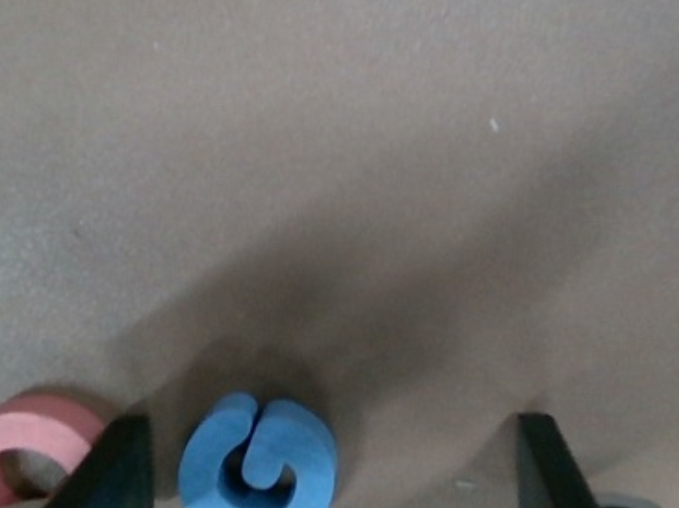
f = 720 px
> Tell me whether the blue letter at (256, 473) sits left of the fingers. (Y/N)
Y
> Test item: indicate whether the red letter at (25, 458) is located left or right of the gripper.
Left, as far as I can tell.
